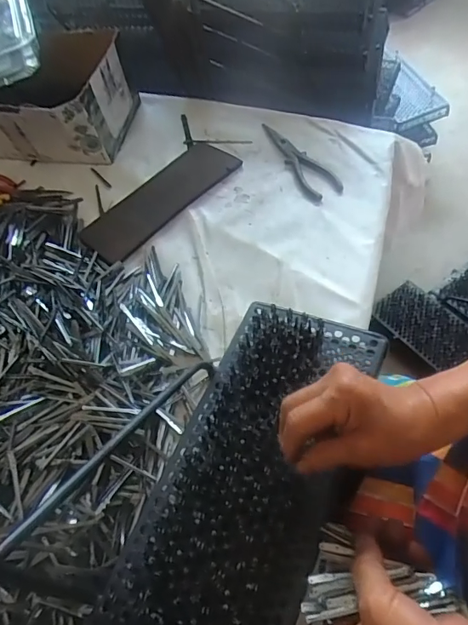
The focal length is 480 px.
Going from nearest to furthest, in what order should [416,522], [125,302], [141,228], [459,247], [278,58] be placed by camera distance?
[416,522] < [125,302] < [141,228] < [278,58] < [459,247]

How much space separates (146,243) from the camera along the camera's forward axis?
66.6 cm

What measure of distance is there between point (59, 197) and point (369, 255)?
473 millimetres

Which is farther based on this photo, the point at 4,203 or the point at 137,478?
the point at 4,203

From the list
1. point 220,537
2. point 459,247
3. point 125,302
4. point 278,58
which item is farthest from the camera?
point 459,247

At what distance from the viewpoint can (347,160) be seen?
2.353 ft

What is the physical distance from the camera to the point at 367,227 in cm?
64.1

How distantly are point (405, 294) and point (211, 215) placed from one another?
0.638 m

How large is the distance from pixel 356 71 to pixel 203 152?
294 millimetres

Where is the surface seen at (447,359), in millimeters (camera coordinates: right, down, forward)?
(461, 102, 1027)

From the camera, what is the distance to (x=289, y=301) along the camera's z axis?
588 mm

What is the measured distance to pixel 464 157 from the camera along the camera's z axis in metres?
1.442

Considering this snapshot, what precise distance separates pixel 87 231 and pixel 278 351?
0.375m

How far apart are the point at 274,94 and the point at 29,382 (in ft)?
2.126

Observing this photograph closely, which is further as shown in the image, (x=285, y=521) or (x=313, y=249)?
(x=313, y=249)

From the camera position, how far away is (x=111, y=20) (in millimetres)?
857

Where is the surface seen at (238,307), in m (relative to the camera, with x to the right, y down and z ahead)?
(0.006, -0.006, 0.589)

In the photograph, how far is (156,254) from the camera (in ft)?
2.140

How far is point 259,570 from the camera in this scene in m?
0.359

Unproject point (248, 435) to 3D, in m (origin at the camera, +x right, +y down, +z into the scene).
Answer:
(0.012, 0.109, 0.420)

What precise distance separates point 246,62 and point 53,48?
32.8cm

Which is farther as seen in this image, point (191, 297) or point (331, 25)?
point (331, 25)

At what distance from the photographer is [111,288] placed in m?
0.619
